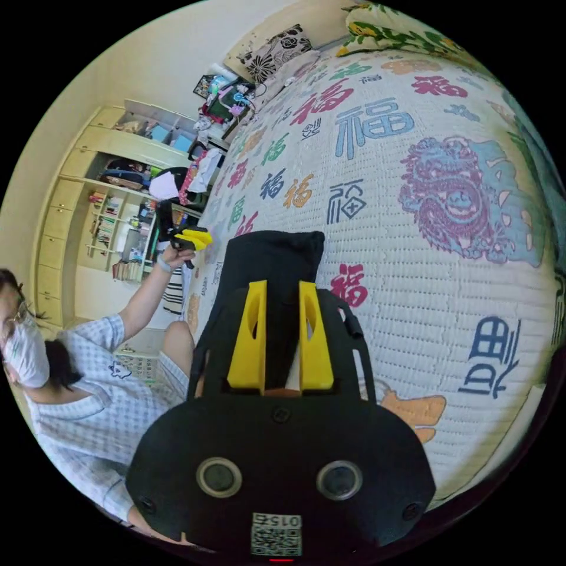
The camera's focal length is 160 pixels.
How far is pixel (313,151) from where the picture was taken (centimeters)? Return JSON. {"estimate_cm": 25.2}
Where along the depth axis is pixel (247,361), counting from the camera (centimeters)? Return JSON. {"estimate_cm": 6.7}
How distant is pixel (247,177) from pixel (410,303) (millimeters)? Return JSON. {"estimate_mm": 556}
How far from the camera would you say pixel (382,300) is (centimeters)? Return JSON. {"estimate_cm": 14.5}
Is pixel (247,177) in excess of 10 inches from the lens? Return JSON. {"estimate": true}
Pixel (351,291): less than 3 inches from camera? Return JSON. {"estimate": false}
